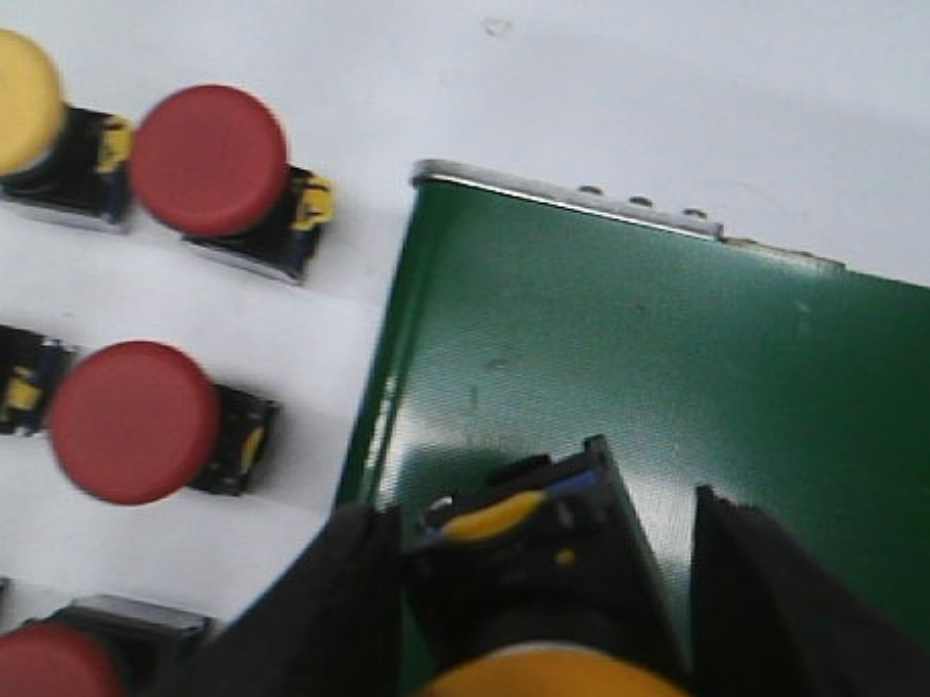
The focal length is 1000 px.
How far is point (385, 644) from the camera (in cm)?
11.7
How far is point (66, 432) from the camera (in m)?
0.233
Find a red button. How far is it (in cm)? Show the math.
Location: (135, 413)
Edges: (59, 460), (211, 385)
Size in pixels = √((211 − 59)² + (460 − 385)²) = 169 px
Real size ≈ 3.8 cm
Depth = focal length × real size ÷ size in pixels = 1000 × 3.8 ÷ 169 = 22.5 cm
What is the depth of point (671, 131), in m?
0.330
